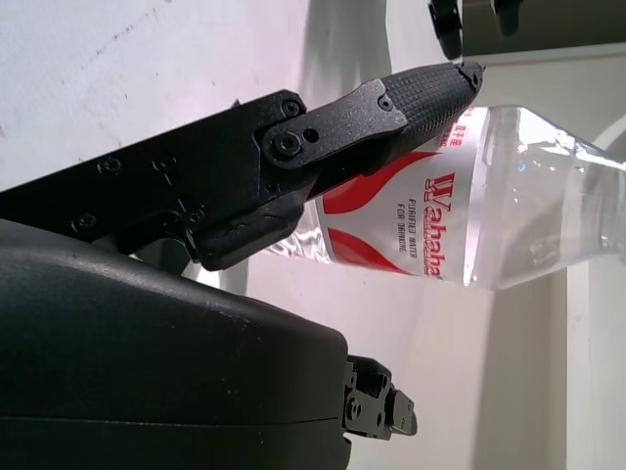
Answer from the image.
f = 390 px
In terms of distance to the camera, which is greater: the spot at column 246, row 58 or the spot at column 338, row 60?
the spot at column 338, row 60
Depth of the spot at column 206, row 311 from the viewer? Round it.
6 centimetres
What's the as-the-crow-flies distance from the spot at column 197, row 324 to the spot at column 487, row 86? Round it.
107 centimetres
Can you tell if the spot at column 197, row 324 is closer to the camera than the spot at column 487, row 86? (Y/N)
Y
Range to the spot at column 303, row 42? Round it.
23 centimetres
